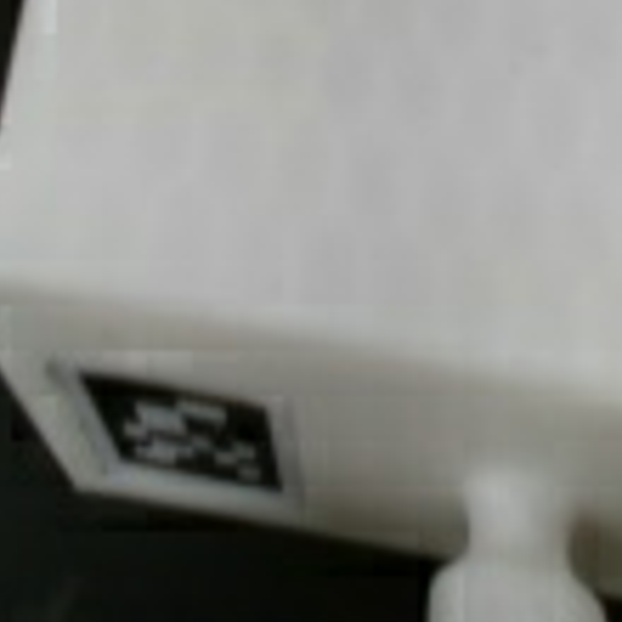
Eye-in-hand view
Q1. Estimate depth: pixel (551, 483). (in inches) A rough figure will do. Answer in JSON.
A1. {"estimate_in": 4}

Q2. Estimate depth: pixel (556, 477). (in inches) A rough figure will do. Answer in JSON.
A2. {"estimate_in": 4}

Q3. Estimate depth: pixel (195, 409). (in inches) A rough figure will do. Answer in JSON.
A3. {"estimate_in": 4}

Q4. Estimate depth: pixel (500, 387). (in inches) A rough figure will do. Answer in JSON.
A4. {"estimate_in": 3}

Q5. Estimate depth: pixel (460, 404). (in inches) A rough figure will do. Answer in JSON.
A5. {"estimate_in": 3}

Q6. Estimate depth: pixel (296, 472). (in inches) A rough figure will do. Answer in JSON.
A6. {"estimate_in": 4}

